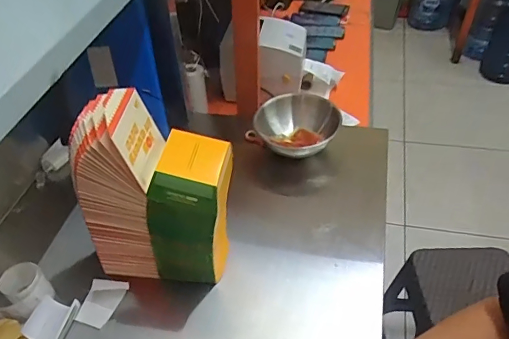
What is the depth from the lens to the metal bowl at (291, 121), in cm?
98.3
